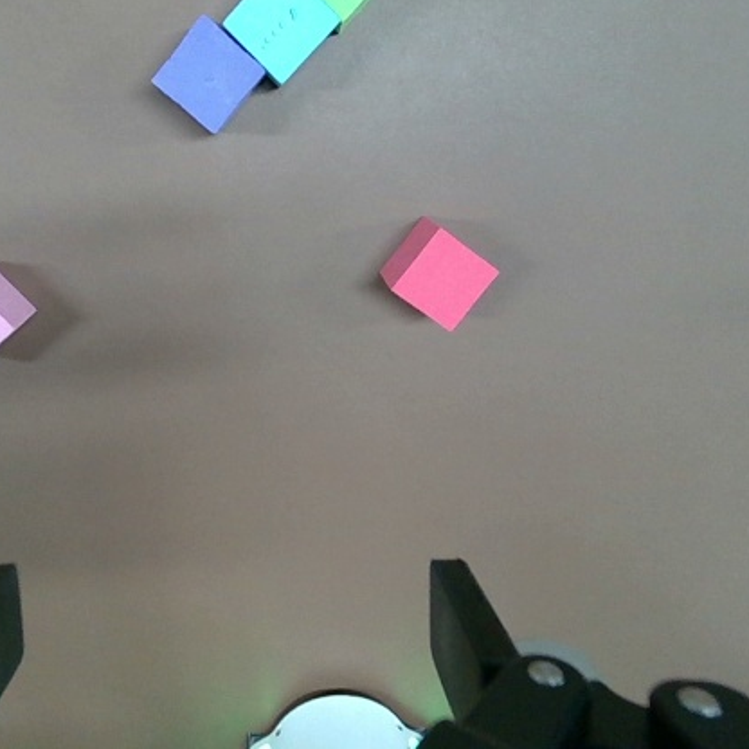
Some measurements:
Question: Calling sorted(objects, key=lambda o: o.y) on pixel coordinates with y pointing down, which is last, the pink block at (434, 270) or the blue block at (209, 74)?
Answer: The pink block

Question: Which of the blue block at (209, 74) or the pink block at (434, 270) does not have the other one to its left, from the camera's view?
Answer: The blue block

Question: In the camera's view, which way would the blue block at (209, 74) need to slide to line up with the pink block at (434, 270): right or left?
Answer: Right

